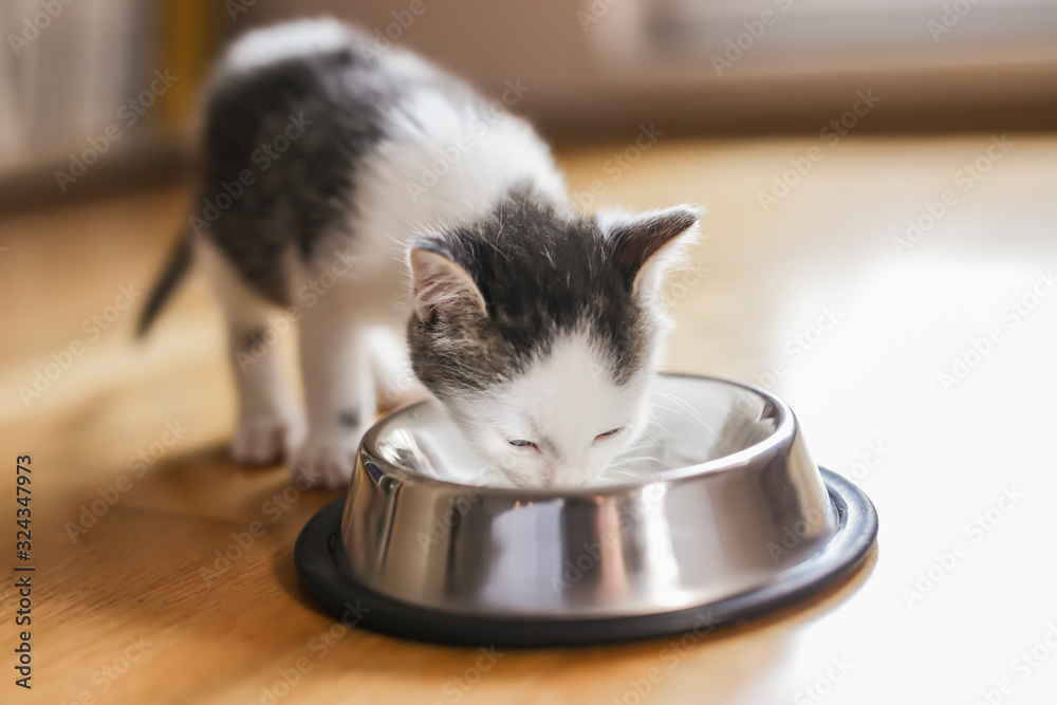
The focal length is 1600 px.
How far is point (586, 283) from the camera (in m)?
0.56
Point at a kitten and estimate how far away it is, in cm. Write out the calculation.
Position in the image: (428, 215)
Endpoints: (204, 117), (644, 418)
Span in the image = √((644 - 204)² + (418 - 117)²) = 533 px
Real span ≈ 21.9 cm
Depth = focal length · real span / span in the image = 1600 · 21.9 / 533 = 65.7 cm
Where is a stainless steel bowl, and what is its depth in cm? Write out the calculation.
Position in the image: (603, 536)
Endpoints: (298, 549), (869, 502)
Span in the image = √((869 - 298)² + (549 - 502)²) = 573 px
Real span ≈ 18.7 cm
Depth = focal length · real span / span in the image = 1600 · 18.7 / 573 = 52.2 cm
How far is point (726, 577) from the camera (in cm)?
51.7
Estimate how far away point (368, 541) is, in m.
0.55
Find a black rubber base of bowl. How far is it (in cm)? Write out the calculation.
Position in the image: (573, 631)
Endpoints: (323, 606), (865, 555)
Span in the image = √((865 - 323)² + (606 - 555)²) = 544 px
Real span ≈ 17.9 cm
Depth = focal length · real span / span in the image = 1600 · 17.9 / 544 = 52.6 cm
